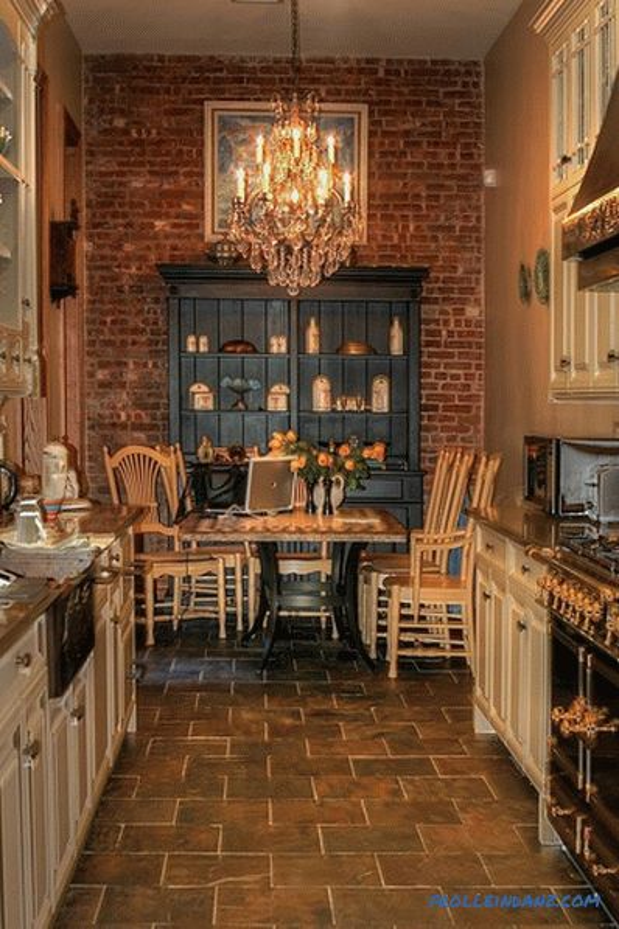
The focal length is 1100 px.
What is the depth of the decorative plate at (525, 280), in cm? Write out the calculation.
Endpoints: (525, 263), (524, 303)
True size ≈ 23.4 cm
Size in the image = √((525 − 524)² + (303 − 263)²) = 40 px
Depth = focal length × true size / size in the image = 1100 × 23.4 / 40 = 643.5 cm
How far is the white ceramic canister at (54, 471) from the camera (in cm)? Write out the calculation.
Endpoints: (55, 441), (54, 501)
True size ≈ 24.3 cm
Size in the image = √((55 − 54)² + (501 − 441)²) = 60 px
Depth = focal length × true size / size in the image = 1100 × 24.3 / 60 = 445.5 cm
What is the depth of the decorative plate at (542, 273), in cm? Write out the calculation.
Endpoints: (542, 248), (542, 304)
True size ≈ 29.8 cm
Size in the image = 304 − 248 = 56 px
Depth = focal length × true size / size in the image = 1100 × 29.8 / 56 = 585.4 cm
